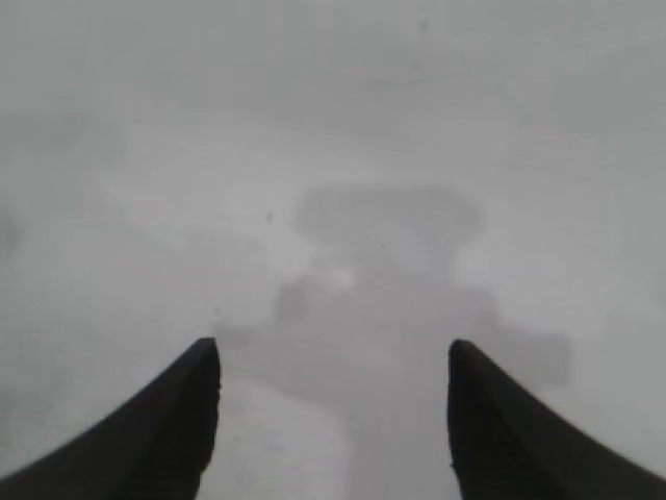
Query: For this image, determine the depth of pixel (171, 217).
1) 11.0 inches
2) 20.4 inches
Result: 1
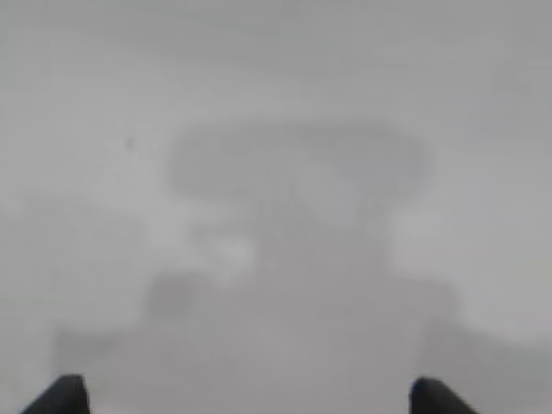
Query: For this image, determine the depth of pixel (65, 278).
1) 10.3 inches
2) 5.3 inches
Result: 1
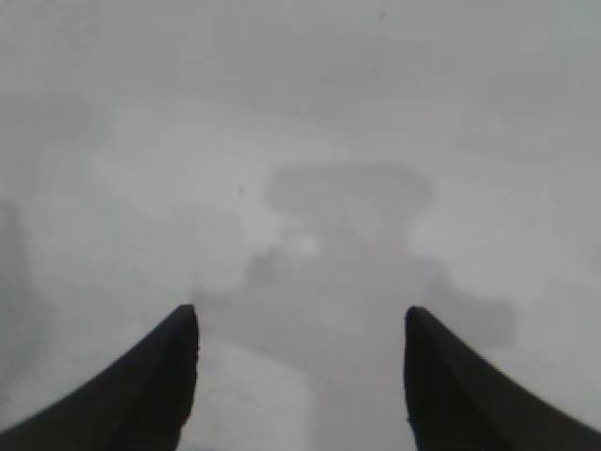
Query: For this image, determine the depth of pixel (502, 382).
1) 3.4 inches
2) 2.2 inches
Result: 1
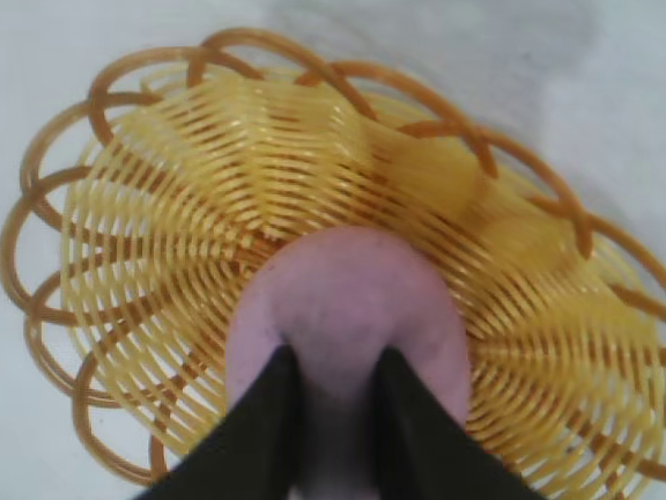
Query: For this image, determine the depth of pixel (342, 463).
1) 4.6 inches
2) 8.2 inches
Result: 1
